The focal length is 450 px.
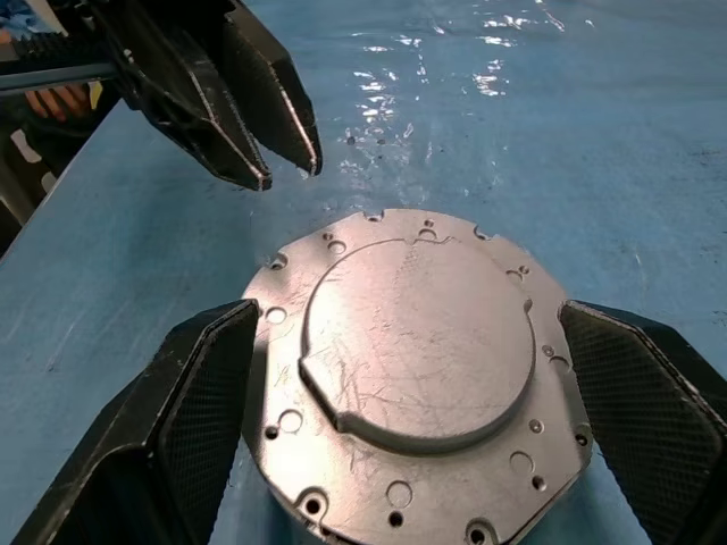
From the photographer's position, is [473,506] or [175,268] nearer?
[473,506]

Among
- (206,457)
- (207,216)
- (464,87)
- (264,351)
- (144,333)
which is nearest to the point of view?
(206,457)

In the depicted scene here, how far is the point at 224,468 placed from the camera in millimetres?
79

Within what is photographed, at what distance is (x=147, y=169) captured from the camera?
0.790 feet

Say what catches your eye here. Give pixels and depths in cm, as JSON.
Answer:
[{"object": "thin round silver-grey metal lid", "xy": [418, 340], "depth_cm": 9.5}]

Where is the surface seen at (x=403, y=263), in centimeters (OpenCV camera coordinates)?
(1.1, -0.3, 10.9)

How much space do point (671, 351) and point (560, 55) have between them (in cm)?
33.3

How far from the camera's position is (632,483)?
0.08 metres

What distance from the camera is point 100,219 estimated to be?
21.3cm

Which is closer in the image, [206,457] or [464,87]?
[206,457]

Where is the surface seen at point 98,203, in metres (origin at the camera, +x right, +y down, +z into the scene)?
(-0.132, -0.036, 0.222)

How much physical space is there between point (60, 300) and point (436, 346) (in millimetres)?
161

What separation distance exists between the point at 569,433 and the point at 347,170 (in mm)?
177

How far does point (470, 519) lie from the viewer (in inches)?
3.07

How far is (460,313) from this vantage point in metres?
0.10

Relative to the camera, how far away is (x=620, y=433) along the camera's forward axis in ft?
0.26

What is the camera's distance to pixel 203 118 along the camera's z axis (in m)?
0.10
